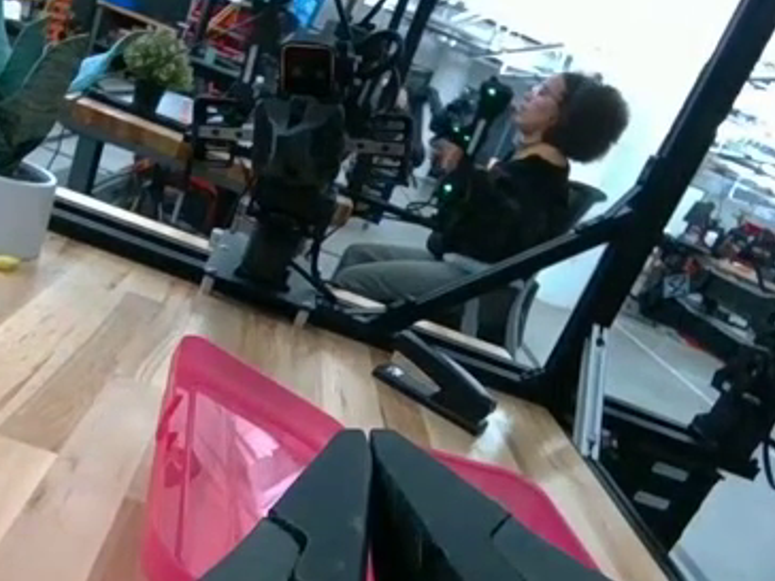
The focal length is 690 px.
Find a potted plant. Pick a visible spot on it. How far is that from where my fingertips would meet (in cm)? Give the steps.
Where the fingertips would meet: at (379, 464), depth: about 11.0 cm
Potted plant: at (156, 52), depth: about 191.7 cm
Ahead = object depth - fingertip depth = 191.7 - 11.0 = 180.7 cm
Right of the fingertips: about -45.3 cm
Down from the fingertips: about -83.4 cm
Total distance = sqrt(ahead^2 + right^2 + down^2) = sqrt(180.7^2 + (-45.3)^2 + (-83.4)^2) = 204.1 cm
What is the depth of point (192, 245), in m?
0.836
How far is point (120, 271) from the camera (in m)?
0.725
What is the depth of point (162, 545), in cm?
35.0
